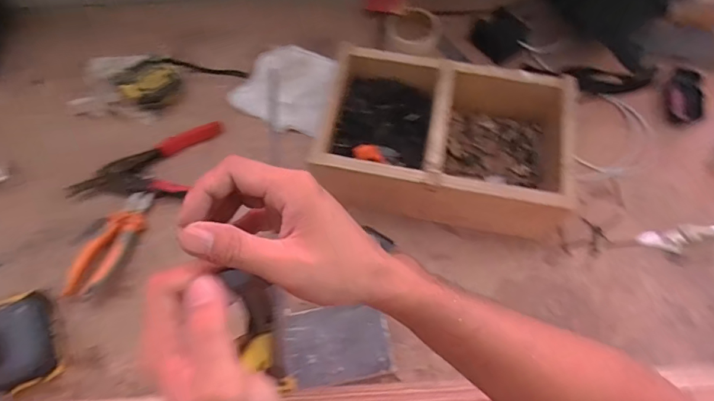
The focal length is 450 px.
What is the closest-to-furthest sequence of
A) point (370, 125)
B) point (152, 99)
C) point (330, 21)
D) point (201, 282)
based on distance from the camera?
point (201, 282) < point (370, 125) < point (152, 99) < point (330, 21)

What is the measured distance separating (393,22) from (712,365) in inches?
26.75

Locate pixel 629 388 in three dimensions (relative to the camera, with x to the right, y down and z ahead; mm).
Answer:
(180, 125, 300)

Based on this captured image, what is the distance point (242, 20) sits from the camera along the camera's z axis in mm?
812

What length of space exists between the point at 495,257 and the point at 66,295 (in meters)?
0.586

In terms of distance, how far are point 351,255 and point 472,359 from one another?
11.7 cm

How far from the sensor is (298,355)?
0.567 meters

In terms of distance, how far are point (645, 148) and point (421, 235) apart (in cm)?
39.3

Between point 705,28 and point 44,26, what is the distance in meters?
1.204

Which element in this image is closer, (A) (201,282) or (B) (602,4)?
(A) (201,282)

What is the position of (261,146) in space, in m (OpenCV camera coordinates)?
(-0.153, -0.086, 0.730)

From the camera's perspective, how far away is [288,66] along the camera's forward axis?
29.92 inches

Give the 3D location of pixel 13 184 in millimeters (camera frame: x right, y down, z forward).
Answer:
(-532, -24, 702)

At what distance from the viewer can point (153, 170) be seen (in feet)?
2.285

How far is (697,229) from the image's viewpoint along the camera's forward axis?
660 millimetres

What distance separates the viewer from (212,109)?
0.758 metres

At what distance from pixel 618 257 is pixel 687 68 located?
15.49 inches

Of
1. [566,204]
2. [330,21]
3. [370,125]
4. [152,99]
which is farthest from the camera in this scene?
[330,21]

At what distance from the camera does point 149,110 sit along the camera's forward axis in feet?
2.477

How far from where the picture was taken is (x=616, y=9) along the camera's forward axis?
29.35 inches

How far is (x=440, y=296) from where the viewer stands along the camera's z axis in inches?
11.72

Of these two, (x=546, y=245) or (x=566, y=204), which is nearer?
(x=566, y=204)

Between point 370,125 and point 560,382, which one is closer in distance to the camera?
point 560,382
